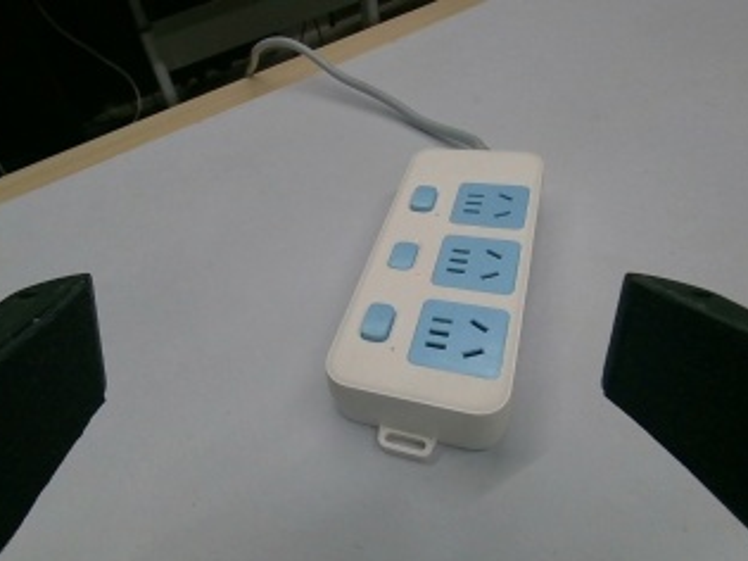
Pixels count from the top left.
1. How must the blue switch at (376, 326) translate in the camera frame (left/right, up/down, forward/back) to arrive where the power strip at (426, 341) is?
right by 0.7 in, down by 0.2 in and back by 0.3 in
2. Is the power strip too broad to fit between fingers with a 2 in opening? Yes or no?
yes
